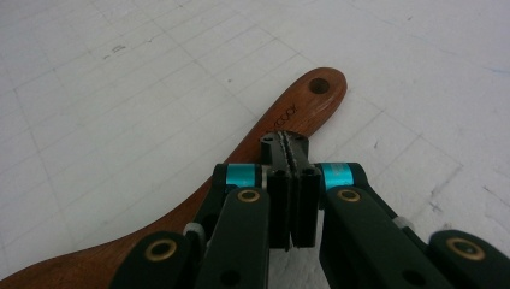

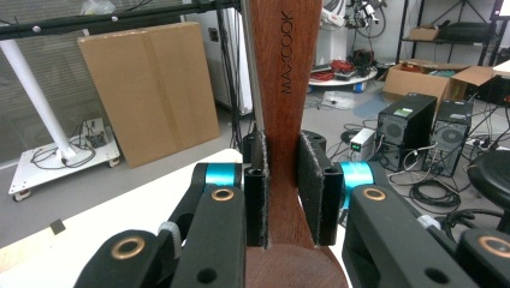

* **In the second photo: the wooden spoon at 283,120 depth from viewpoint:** 3.8 inches
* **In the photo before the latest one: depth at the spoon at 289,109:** 4.0 inches
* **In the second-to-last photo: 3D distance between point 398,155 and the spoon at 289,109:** 2.1 inches
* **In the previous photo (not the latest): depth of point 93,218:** 4.4 inches
